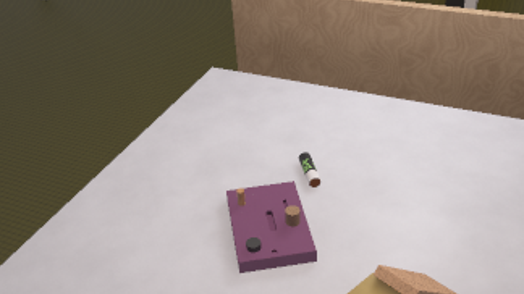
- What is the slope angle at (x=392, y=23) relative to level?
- 90°
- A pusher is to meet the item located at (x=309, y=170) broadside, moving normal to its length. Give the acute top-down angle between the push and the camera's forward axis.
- 80°
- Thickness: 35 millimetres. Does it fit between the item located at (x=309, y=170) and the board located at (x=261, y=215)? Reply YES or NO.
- NO
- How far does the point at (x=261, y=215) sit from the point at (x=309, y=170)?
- 118 millimetres
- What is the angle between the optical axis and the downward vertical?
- 55°
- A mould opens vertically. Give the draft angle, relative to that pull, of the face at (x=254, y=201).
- 89°
